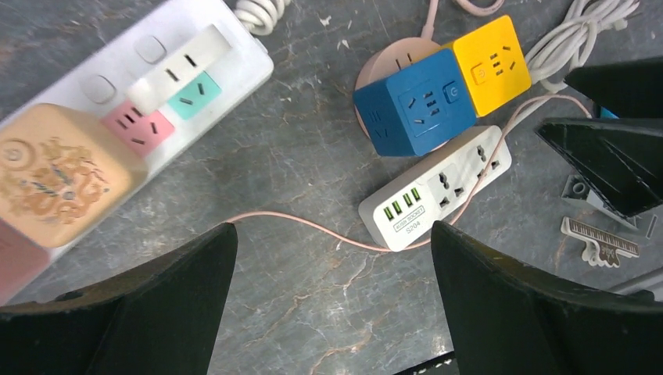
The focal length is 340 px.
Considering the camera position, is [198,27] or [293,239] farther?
[293,239]

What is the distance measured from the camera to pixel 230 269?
140 millimetres

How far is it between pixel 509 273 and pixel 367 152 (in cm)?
23.4

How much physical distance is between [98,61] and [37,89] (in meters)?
0.055

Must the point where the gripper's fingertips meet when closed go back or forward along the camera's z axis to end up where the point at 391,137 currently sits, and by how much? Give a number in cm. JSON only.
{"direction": "forward", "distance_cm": 10.2}

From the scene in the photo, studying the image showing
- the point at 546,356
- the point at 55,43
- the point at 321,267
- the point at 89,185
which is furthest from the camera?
the point at 321,267

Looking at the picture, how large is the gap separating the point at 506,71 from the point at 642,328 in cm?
24.6

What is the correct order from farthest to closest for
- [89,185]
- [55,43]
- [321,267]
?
1. [321,267]
2. [55,43]
3. [89,185]

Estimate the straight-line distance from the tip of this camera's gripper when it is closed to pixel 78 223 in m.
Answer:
0.131

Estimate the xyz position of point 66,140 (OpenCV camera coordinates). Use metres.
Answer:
(-0.133, -0.024, 0.164)

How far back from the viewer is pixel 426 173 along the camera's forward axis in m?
0.304

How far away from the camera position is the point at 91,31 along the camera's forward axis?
236 mm

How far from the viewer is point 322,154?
0.990 feet

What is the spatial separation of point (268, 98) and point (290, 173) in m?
0.065

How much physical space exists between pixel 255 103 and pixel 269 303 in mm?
173

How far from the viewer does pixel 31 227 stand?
0.163 m

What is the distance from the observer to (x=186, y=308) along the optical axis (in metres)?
0.099

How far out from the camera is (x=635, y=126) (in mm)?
196

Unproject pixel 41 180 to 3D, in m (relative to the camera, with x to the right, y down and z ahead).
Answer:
(-0.143, -0.004, 0.162)

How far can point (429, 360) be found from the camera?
0.364m

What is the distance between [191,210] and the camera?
0.269 meters

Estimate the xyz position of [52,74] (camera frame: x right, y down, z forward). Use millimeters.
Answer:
(-196, -79, 231)

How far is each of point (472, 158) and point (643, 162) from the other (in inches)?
5.18

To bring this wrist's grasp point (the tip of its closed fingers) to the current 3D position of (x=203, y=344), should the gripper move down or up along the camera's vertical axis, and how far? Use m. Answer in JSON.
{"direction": "down", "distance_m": 0.033}

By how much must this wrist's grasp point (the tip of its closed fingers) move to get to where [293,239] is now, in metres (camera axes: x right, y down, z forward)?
(-0.036, 0.026, 0.151)

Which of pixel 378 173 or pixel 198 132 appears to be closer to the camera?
pixel 198 132
